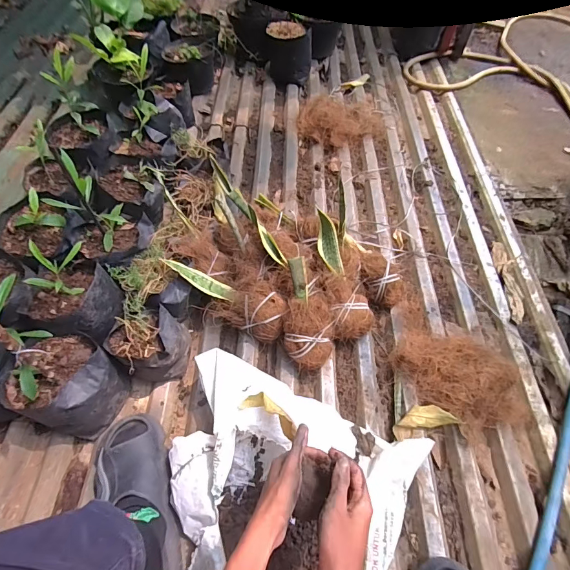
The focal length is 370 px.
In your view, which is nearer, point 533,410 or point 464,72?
point 533,410

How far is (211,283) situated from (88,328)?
0.237 meters

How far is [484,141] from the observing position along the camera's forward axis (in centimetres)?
118.3

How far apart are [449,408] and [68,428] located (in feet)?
2.224

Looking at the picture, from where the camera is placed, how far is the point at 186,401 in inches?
28.97

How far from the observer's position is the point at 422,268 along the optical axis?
2.955ft

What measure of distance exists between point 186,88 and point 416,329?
945 millimetres

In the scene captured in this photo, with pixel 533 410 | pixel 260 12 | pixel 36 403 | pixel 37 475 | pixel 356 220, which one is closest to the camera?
pixel 36 403

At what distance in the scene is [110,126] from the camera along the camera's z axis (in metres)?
0.899

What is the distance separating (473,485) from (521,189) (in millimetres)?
836

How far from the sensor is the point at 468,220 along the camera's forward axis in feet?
3.251

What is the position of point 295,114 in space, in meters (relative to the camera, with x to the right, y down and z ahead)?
(0.035, -0.564, 1.219)

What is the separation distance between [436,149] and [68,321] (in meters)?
1.114

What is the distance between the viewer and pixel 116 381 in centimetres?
66.3

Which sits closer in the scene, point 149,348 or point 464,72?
point 149,348

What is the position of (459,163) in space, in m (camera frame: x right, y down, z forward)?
(0.530, -0.371, 1.121)

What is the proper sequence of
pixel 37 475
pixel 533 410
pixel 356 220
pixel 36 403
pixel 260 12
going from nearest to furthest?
pixel 36 403, pixel 37 475, pixel 533 410, pixel 356 220, pixel 260 12

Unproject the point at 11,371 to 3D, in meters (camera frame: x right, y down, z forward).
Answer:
(-0.450, 0.143, 0.605)

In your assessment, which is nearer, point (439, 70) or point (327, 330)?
point (327, 330)

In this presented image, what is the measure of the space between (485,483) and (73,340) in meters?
0.783

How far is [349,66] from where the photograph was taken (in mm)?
1414

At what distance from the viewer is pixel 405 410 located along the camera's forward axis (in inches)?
28.24

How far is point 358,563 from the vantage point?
0.390 m
